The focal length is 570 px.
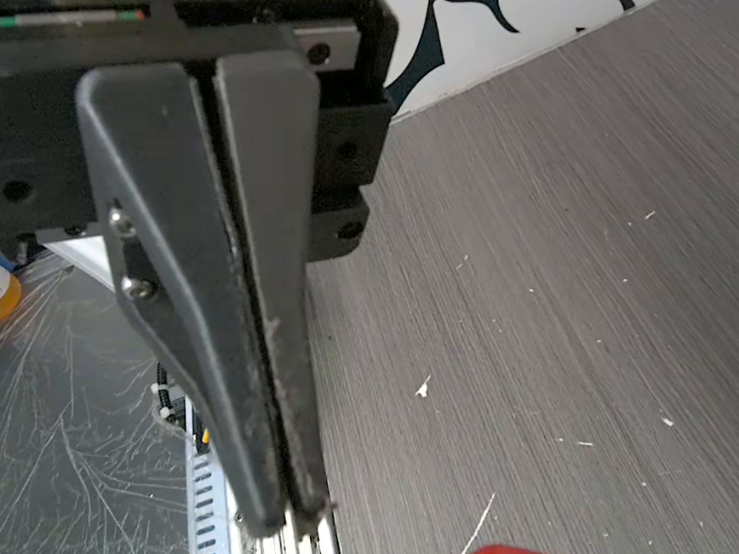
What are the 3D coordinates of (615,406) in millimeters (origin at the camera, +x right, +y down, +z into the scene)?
(180, 91, 457)

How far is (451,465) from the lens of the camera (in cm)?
46.6

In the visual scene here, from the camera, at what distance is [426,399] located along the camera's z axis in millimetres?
500

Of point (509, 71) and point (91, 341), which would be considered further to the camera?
point (509, 71)

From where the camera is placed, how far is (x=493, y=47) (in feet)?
2.443

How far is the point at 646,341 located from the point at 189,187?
0.457 metres

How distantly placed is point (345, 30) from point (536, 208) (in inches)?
18.53

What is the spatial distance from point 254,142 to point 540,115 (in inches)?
23.08

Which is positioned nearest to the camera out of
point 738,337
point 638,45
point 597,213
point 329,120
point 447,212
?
point 329,120

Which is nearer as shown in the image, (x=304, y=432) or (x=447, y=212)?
(x=304, y=432)

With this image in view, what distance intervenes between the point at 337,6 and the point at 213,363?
8.5cm

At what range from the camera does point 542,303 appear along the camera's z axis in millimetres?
518

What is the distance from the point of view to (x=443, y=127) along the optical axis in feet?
2.189

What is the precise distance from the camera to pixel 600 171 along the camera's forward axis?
0.575m

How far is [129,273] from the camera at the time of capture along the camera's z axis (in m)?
0.123

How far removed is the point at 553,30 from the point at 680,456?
1.702 ft

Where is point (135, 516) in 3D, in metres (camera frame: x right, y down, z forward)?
(-0.216, 0.206, 0.506)

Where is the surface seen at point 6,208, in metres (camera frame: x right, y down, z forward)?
(-0.083, -0.015, 0.121)

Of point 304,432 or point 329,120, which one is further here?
point 329,120

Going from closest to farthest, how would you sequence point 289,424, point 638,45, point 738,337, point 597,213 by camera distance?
point 289,424, point 738,337, point 597,213, point 638,45

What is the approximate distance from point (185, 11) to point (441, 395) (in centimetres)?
42.3

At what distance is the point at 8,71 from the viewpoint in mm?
93

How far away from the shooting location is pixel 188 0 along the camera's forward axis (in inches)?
4.35
